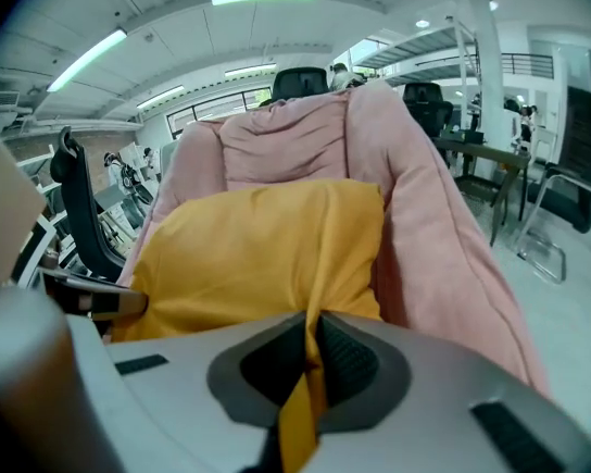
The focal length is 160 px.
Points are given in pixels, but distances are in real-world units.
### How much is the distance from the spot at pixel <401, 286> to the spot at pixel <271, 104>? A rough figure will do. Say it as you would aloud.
twenty-one inches

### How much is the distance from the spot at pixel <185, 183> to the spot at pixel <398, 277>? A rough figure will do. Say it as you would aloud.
nineteen inches

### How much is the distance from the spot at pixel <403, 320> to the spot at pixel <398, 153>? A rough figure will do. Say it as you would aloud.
ten inches

